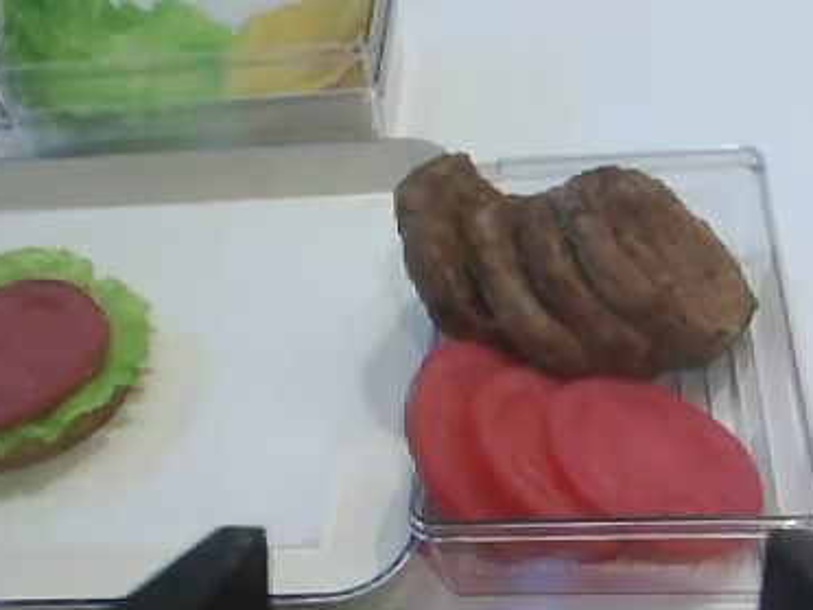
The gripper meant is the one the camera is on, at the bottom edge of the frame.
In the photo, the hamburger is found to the left of the gripper.
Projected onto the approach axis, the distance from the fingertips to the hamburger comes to 29.6 centimeters.
